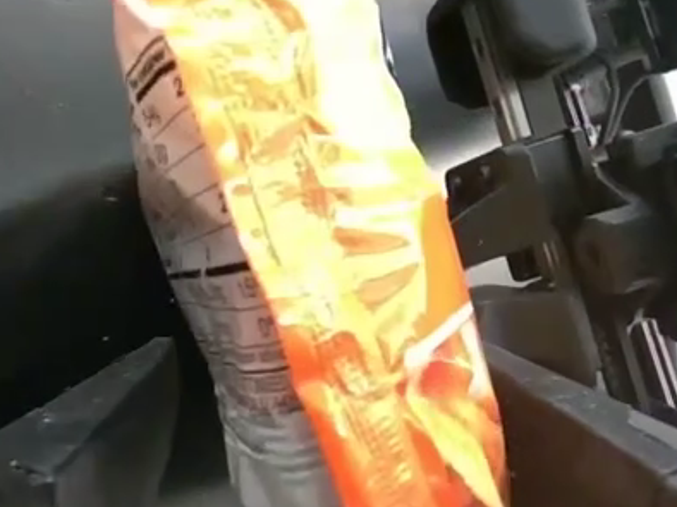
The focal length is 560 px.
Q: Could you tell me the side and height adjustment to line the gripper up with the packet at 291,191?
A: 7mm to the left and 41mm up.
